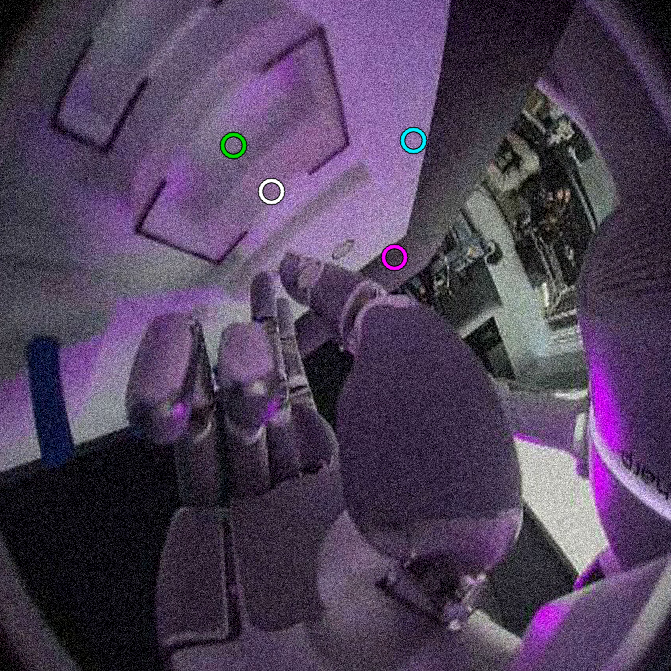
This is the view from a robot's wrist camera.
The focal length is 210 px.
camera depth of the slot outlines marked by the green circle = 5.4 cm
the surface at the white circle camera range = 7.8 cm
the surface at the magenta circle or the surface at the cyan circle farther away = the surface at the magenta circle
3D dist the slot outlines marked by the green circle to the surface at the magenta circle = 32.8 cm
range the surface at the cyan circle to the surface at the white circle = 9.9 cm
